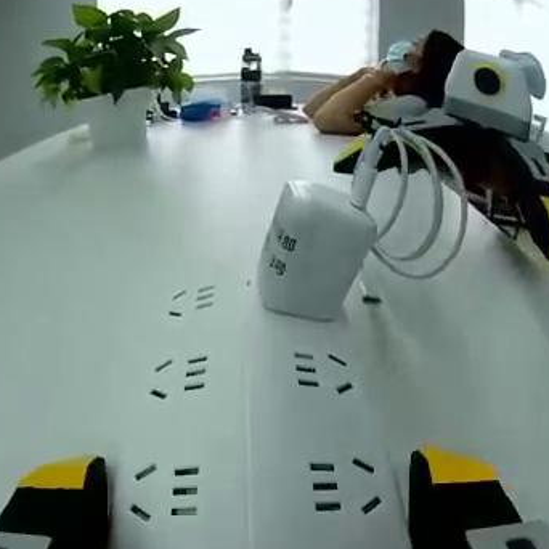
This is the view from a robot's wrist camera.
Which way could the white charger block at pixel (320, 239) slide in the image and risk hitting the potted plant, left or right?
left
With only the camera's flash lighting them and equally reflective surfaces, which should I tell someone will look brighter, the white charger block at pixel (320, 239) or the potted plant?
the white charger block
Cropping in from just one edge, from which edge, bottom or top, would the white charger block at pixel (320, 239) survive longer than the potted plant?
top
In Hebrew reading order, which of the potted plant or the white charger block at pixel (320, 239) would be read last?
the potted plant
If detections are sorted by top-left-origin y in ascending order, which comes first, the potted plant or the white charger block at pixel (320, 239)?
the potted plant
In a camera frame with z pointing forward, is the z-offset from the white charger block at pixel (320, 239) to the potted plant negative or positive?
positive
